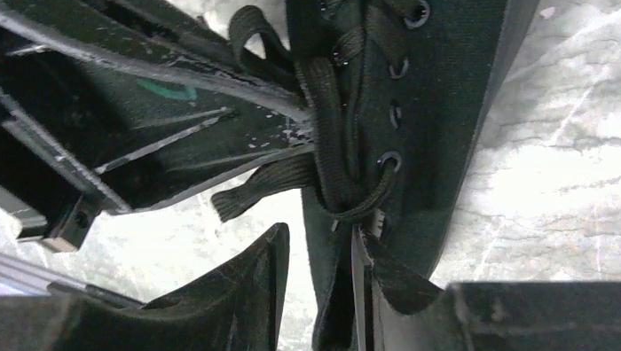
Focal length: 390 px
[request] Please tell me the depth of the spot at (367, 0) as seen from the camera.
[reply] approx. 11.7 cm
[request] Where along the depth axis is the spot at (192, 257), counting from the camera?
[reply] approx. 32.6 cm
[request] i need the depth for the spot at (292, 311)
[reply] approx. 29.3 cm
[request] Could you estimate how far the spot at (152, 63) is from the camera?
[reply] approx. 10.7 cm
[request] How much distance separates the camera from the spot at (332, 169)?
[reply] approx. 12.5 cm
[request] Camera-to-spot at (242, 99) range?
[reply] approx. 12.4 cm
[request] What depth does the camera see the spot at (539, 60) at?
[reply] approx. 14.0 cm
